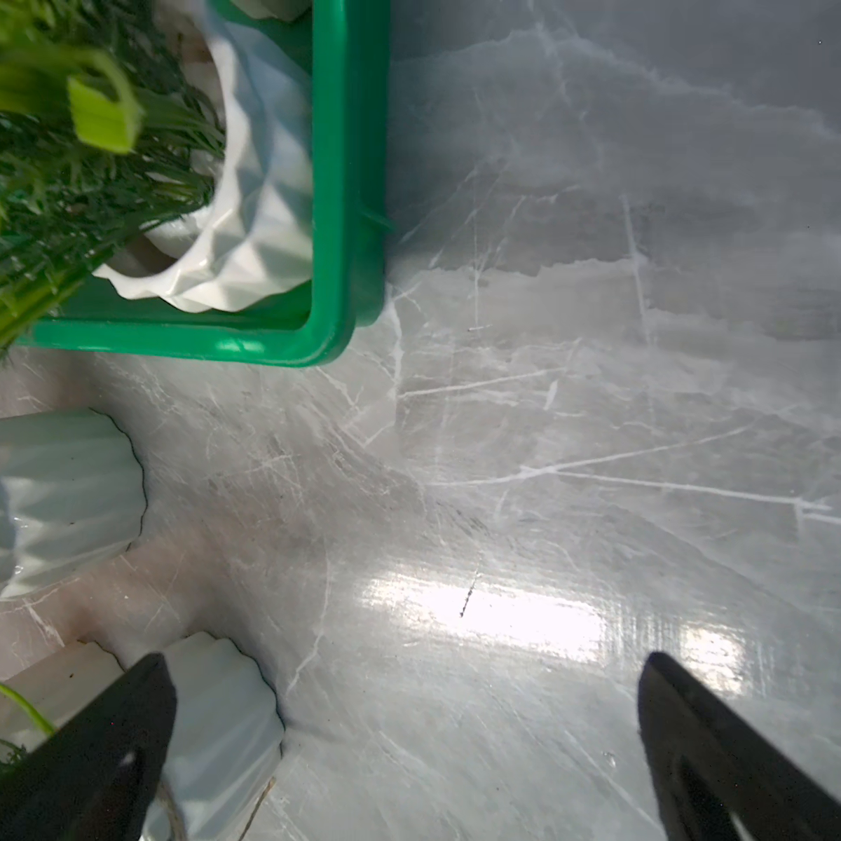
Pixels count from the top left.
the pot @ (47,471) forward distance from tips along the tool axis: 13.9 centimeters
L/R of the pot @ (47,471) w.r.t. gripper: left
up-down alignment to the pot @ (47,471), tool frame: 4.5 centimeters down
